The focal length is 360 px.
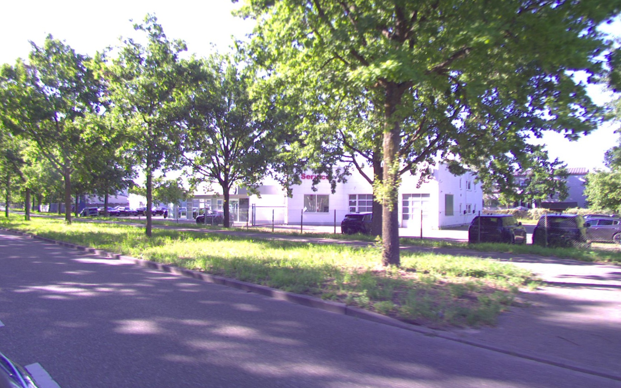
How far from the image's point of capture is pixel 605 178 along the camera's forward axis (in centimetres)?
4680

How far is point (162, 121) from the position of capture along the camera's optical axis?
14607 millimetres

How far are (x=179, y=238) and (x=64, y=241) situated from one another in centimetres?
475

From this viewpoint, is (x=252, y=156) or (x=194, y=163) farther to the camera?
(x=194, y=163)

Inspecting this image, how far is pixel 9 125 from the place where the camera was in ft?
63.9

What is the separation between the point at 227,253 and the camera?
11044mm

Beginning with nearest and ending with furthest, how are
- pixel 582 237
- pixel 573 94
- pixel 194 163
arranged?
pixel 573 94, pixel 582 237, pixel 194 163

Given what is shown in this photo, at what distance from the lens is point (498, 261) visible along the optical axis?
8.75 meters

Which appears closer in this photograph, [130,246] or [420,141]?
[130,246]

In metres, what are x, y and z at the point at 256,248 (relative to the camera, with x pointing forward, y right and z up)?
(12.05, -1.80, -1.77)

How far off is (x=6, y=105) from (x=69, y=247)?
1181 cm

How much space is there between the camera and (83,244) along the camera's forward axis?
13.5 meters

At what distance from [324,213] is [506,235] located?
25734mm

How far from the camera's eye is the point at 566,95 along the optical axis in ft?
24.4

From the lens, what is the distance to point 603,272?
7.89 m

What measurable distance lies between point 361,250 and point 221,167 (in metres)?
15.3

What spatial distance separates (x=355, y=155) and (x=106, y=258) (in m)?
10.5

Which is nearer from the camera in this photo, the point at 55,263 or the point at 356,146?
the point at 55,263

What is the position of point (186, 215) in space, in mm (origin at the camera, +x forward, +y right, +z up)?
(52202, -17729, -3022)

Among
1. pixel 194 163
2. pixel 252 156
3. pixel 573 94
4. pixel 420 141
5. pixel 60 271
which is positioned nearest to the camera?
pixel 573 94

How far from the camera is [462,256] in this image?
31.4 feet

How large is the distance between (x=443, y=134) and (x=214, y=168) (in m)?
16.1

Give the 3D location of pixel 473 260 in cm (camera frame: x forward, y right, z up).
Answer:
(881, 394, -156)
